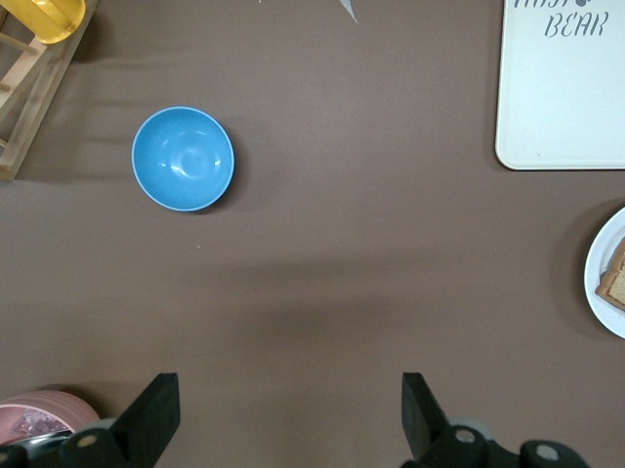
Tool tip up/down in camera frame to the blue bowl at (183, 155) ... Up.
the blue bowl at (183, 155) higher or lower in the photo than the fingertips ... Higher.
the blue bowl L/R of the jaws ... Left.
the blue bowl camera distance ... 52.5 cm.
